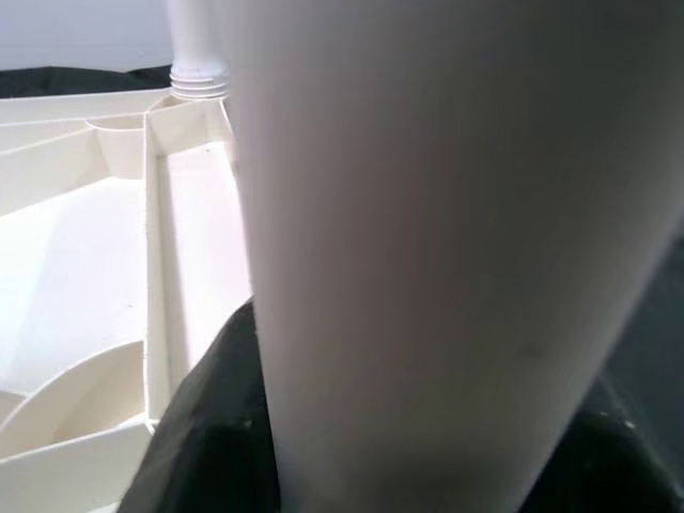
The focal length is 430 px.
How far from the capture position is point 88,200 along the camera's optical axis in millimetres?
216

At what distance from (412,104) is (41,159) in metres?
0.255

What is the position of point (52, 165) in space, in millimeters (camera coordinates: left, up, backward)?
(155, 47, -230)

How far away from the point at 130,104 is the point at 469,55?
11.23 inches

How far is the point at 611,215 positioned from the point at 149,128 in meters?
0.251

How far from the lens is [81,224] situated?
198 millimetres

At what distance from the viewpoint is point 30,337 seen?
13.9 cm

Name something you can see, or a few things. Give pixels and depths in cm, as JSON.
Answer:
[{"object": "leg", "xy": [448, 246], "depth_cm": 5.3}]

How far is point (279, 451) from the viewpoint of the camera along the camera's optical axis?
6.1 cm

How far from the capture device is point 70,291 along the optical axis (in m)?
0.159

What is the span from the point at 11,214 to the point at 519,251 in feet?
0.763

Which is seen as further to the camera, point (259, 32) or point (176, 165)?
point (176, 165)

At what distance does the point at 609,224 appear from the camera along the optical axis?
5.6cm

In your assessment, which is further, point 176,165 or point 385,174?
point 176,165

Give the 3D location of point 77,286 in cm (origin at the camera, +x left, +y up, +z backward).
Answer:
(9.9, -1.3, -16.1)

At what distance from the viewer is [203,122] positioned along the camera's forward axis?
265 mm

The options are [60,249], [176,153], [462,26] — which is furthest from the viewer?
[176,153]

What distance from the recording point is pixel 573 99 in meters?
0.045
